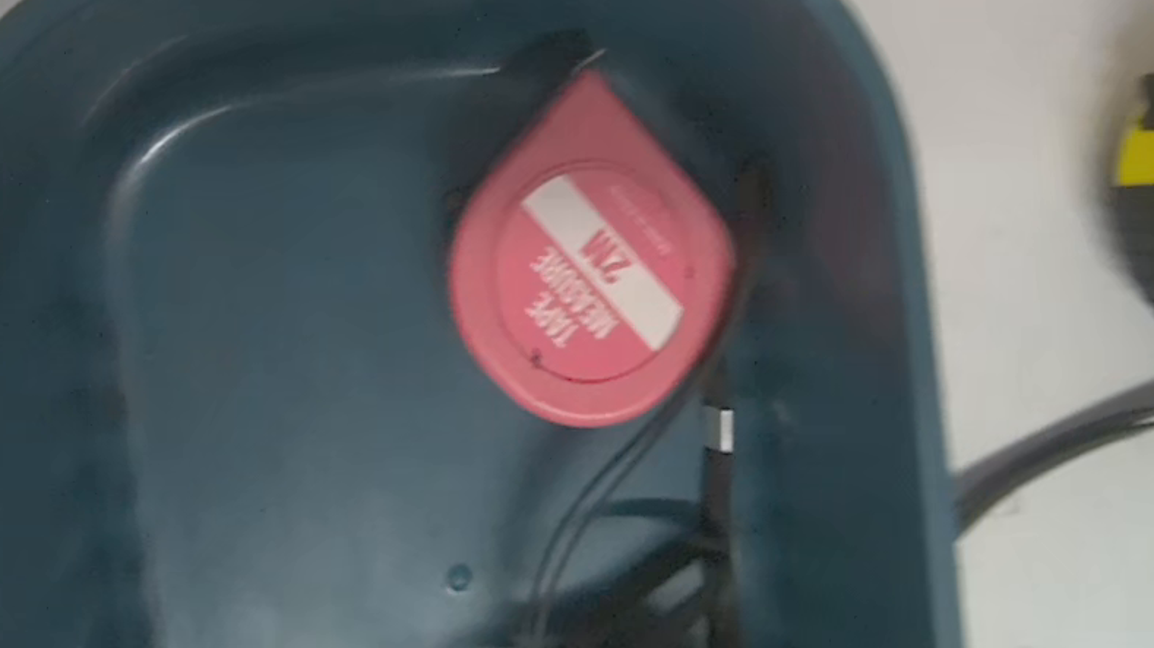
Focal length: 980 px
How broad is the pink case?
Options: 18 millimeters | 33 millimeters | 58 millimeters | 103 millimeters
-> 58 millimeters
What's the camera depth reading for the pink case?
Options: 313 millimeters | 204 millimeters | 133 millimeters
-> 204 millimeters
